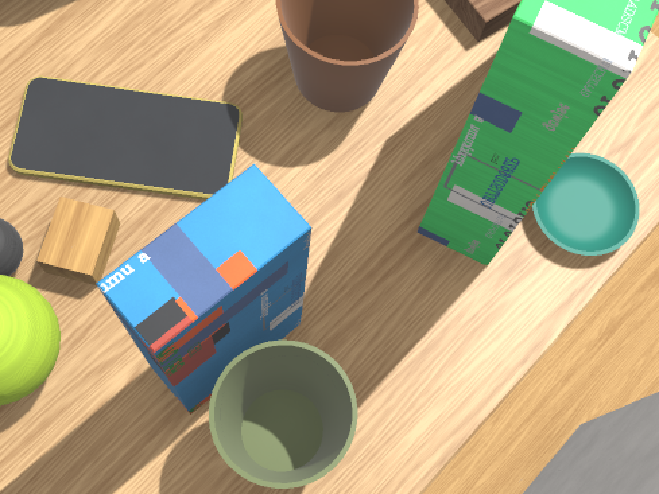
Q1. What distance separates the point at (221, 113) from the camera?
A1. 65.6 cm

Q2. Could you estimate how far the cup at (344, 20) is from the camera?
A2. 67.3 cm

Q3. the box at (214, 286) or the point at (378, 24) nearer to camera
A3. the box at (214, 286)

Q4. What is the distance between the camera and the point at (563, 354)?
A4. 151.8 cm

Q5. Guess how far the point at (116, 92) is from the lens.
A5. 65.7 cm

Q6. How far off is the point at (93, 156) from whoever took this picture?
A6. 64.1 cm

